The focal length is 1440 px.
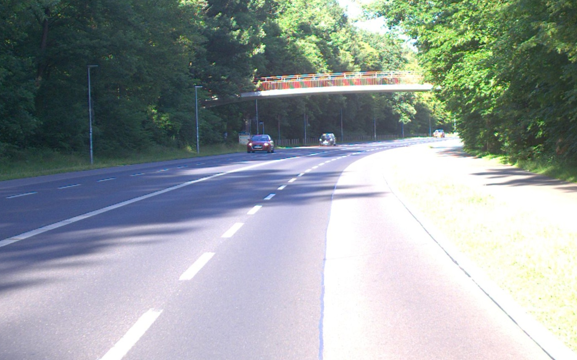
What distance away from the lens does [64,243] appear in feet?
64.1

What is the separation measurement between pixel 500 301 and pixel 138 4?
67.9 m

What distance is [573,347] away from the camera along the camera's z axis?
10.3 meters

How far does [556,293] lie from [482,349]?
3398mm

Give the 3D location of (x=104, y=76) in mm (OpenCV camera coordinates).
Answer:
(-10230, -5723, 79925)

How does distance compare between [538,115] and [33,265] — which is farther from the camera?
[538,115]

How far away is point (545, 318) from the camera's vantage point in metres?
11.9

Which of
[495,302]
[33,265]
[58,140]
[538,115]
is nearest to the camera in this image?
[495,302]

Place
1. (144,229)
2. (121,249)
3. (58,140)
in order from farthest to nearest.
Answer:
1. (58,140)
2. (144,229)
3. (121,249)

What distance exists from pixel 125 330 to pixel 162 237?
30.8 ft

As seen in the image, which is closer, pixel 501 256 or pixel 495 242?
pixel 501 256

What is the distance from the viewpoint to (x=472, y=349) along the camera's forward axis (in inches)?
405

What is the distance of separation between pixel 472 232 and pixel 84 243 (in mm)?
5707

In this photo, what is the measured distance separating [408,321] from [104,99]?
67501 mm

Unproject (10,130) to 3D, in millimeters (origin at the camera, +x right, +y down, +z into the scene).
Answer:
(-12581, -2219, 65356)

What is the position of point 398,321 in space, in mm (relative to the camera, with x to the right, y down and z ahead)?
(904, 1150, 11791)

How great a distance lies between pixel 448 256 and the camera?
17699 millimetres

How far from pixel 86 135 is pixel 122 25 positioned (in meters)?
6.41

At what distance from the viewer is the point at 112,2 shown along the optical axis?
75823 mm

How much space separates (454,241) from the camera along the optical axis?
65.5 feet

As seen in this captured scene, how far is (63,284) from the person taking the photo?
1434 cm

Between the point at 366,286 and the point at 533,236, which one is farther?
the point at 533,236

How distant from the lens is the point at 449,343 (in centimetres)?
1059
